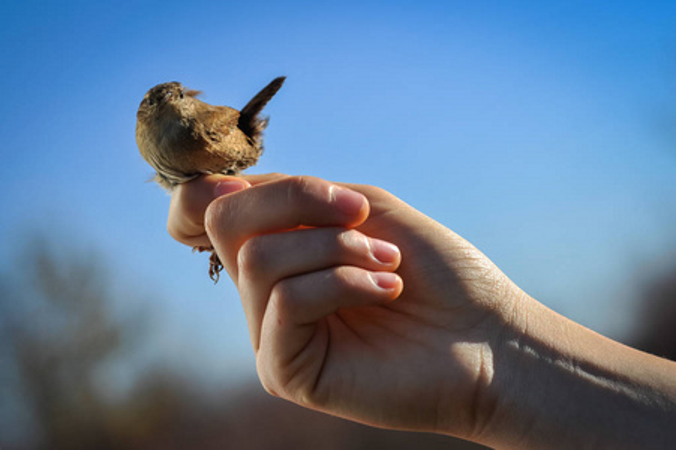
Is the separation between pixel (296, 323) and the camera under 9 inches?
Yes

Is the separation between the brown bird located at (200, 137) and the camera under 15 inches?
Yes

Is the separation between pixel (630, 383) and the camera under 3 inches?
No

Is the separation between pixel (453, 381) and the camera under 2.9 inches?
No

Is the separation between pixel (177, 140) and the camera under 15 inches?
Yes

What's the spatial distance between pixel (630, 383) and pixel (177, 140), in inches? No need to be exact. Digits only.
6

